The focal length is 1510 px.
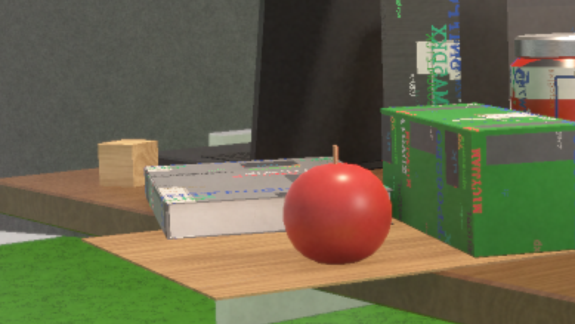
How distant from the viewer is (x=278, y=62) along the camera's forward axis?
4.058 ft

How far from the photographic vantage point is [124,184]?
49.99 inches

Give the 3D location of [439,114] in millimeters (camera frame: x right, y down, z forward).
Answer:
(98, -30, 968)

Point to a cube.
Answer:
(126, 162)

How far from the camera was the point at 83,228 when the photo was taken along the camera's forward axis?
1207 millimetres

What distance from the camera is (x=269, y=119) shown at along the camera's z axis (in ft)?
4.091

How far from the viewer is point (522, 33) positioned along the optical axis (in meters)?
1.247

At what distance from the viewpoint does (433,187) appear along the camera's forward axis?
3.060 ft

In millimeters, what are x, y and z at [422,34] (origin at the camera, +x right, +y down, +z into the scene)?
(94, -89, 1053)

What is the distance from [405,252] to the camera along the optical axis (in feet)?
2.938

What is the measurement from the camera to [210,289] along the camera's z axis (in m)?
0.808
